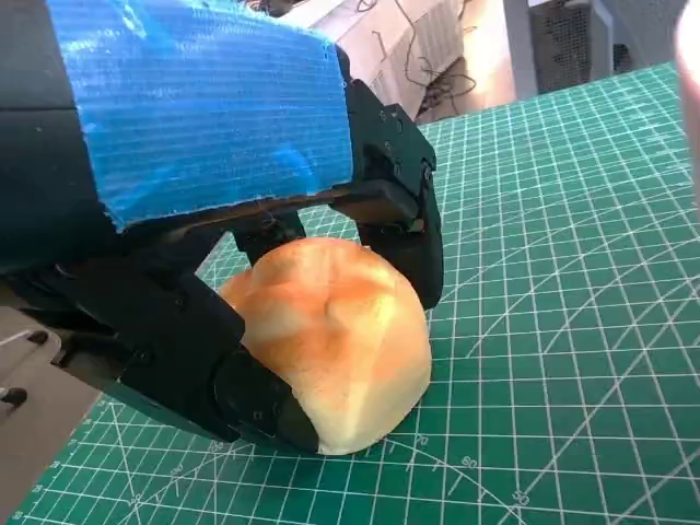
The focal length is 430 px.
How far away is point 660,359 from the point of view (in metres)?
0.12

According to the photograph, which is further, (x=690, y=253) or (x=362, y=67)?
(x=362, y=67)

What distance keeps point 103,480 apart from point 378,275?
13.5cm

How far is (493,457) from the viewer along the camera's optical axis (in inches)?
4.69

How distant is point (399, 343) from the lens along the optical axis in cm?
12.0

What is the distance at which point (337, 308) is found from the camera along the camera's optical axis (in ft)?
0.38

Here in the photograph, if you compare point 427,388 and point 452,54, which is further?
point 452,54

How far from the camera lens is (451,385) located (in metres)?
0.14

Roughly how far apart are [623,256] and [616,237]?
12mm

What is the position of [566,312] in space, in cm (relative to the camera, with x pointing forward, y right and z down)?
(15.0, 7.6, 1.7)

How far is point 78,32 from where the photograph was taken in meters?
0.05

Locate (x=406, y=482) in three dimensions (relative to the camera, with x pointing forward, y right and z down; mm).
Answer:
(122, 16, 62)

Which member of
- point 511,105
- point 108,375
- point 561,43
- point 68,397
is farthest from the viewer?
point 68,397

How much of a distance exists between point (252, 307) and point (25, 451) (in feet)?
5.07

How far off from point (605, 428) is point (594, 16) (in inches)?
36.20

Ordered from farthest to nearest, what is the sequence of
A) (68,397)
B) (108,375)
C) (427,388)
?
1. (68,397)
2. (427,388)
3. (108,375)

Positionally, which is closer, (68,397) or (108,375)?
(108,375)

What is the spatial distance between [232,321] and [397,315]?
0.05 m

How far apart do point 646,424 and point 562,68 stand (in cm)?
115.2

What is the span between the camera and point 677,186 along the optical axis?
18.1 centimetres

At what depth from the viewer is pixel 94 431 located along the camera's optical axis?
0.607 feet

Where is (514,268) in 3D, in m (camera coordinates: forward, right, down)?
(0.176, 0.068, 0.001)

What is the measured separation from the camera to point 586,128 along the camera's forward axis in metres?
0.24
